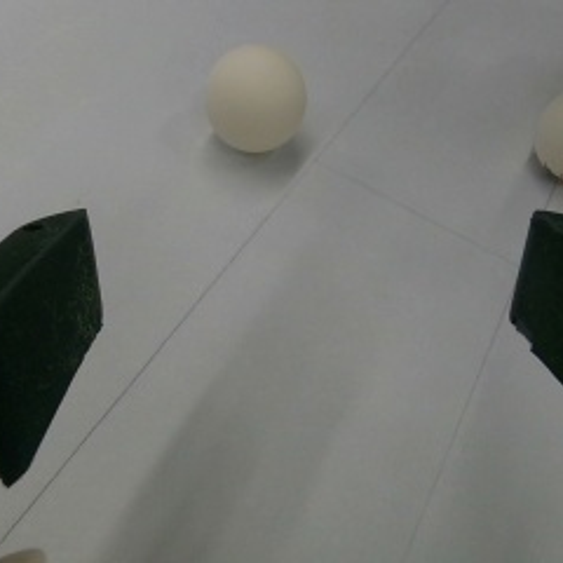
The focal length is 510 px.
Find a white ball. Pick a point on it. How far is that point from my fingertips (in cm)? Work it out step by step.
Where the fingertips would meet: at (296, 259), depth ≈ 10.8 cm
White ball: at (254, 99), depth ≈ 18.3 cm
Ahead = object depth − fingertip depth = 18.3 − 10.8 = 7.5 cm
Right of the fingertips ≈ -1.2 cm
Down from the fingertips ≈ -6.1 cm
Straight-line distance = √(ahead² + right² + down²) = √(7.5² + (-1.2)² + (-6.1)²) = 9.7 cm
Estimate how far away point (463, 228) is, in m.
0.201
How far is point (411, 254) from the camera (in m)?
0.191
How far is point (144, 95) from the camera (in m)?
0.226
